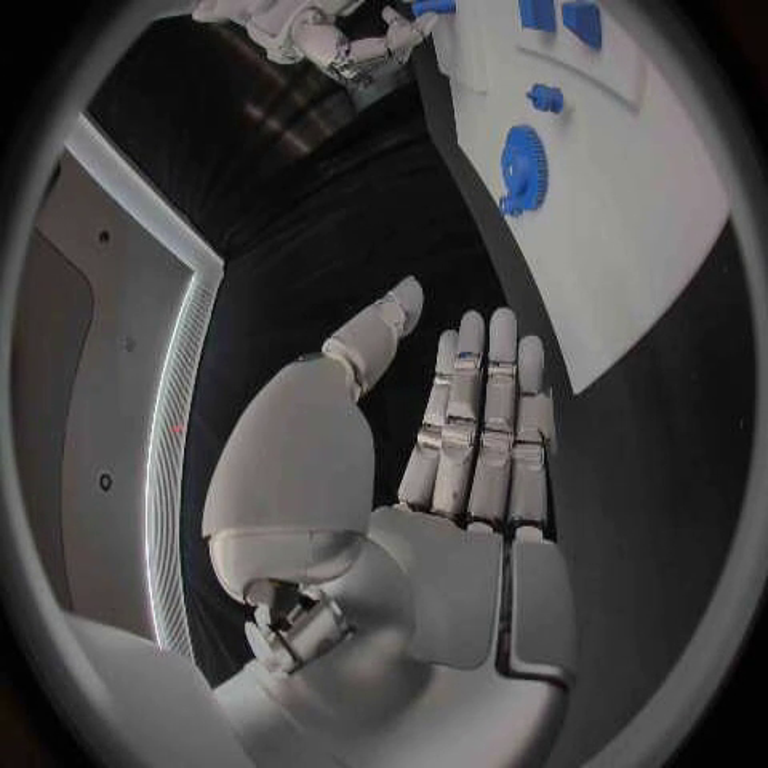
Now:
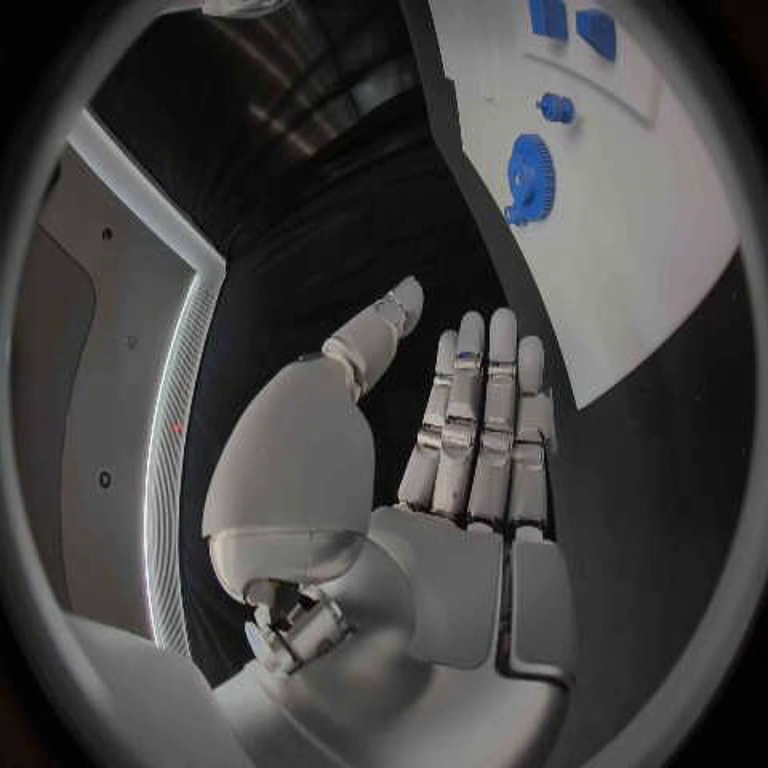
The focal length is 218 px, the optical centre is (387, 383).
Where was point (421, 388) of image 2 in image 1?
[421, 386]
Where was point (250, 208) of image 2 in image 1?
[247, 208]
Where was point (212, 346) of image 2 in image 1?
[210, 347]
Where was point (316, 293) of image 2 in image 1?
[313, 291]
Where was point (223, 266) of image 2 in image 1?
[220, 265]
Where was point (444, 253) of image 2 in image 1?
[441, 249]
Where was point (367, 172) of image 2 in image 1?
[363, 169]
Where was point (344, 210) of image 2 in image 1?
[341, 207]
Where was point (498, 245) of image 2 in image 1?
[494, 238]
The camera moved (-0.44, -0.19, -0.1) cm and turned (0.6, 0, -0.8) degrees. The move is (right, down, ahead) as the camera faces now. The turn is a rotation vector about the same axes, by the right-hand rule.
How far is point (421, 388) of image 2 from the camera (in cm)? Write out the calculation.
In image 1: (421, 386)
Lens distortion: small
With the camera's turn undone = (421, 386) rotated by (-0.6, 0, 0.8) degrees = (421, 389)
Shift in y = 389 - 388 = 1 px, too small to triangulate
Depth by eye ≈ 58.9 cm
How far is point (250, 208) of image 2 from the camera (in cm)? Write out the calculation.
In image 1: (247, 208)
Lens distortion: too large to triangulate
Depth by eye ≈ 122.2 cm
